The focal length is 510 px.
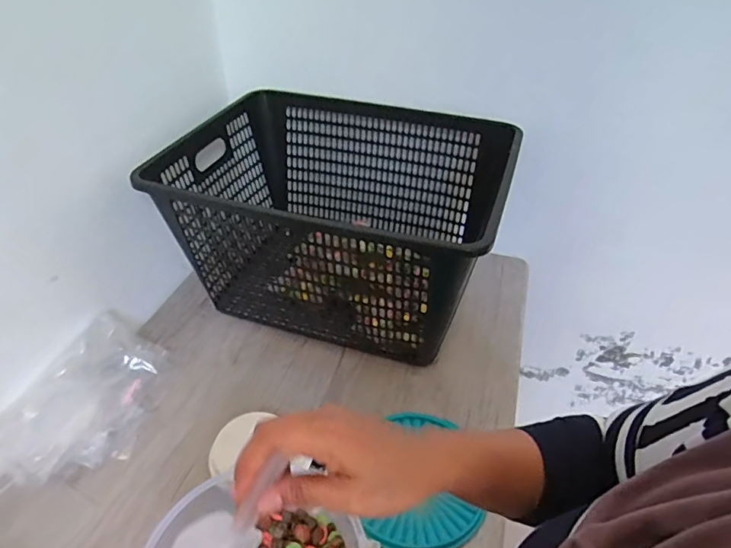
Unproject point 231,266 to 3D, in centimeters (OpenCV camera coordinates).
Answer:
(-21.8, -1.3, 83.3)

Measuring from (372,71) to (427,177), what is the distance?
0.258 m

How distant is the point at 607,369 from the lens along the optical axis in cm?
129.9

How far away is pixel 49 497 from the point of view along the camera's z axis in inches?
27.54

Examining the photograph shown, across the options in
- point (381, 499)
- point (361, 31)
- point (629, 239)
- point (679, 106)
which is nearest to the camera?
point (381, 499)

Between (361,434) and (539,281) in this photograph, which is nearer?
(361,434)

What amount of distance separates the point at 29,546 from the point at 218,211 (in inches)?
19.65

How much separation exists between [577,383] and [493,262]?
51.0 centimetres

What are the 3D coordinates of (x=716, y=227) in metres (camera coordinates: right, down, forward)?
(0.677, -0.089, 0.983)

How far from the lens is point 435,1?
2.485 ft

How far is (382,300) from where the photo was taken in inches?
30.71

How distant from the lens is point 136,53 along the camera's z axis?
1.084m

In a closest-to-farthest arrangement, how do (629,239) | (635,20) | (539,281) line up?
(635,20)
(629,239)
(539,281)

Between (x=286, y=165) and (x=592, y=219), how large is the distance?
66.5 centimetres

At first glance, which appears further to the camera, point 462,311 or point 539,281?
point 539,281

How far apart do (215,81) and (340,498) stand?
1.021 m

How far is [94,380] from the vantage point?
2.530 ft

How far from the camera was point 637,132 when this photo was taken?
826 millimetres

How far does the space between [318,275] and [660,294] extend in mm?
819

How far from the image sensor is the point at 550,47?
0.724 meters

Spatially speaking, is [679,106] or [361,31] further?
[361,31]

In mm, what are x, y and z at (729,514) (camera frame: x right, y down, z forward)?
(156, 103, 218)

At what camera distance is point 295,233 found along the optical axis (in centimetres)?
72.3
